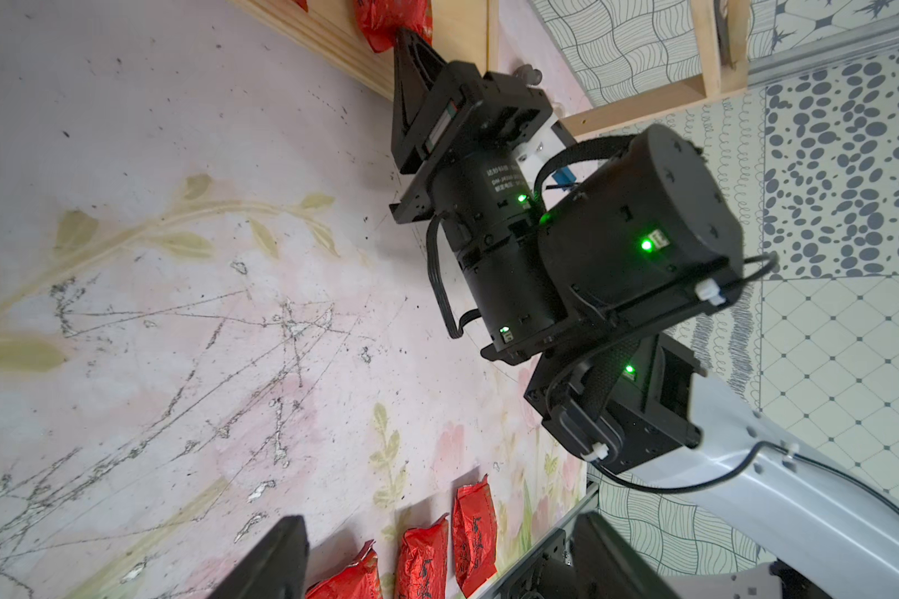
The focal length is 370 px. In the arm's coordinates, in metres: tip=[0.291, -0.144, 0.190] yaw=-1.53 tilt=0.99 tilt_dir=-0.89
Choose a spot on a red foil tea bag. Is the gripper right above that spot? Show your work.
Red foil tea bag: pixel (422, 548)
Going straight down, the gripper lands at: (195, 435)
Gap right in the image ≈ 0.168 m
Gap up in the image ≈ -0.116 m
Image right, in the arm's axes = (cos(yaw), sin(yaw)) = (cos(-1.53), sin(-1.53)) = (0.041, -0.999)
Image up, in the arm's axes = (-sin(yaw), cos(yaw)) = (0.999, 0.041)
Move = gap right × image right + gap up × image up = 0.168 × (0.041, -0.999) + (-0.116) × (0.999, 0.041) = (-0.109, -0.173) m
Target = tip + move = (0.291, -0.144) + (-0.109, -0.173) = (0.182, -0.317) m
Distance to move = √((-0.109)² + (-0.173)²) = 0.204 m
Lined up (within 0.02 m)? 0.204 ≥ 0.02, so no
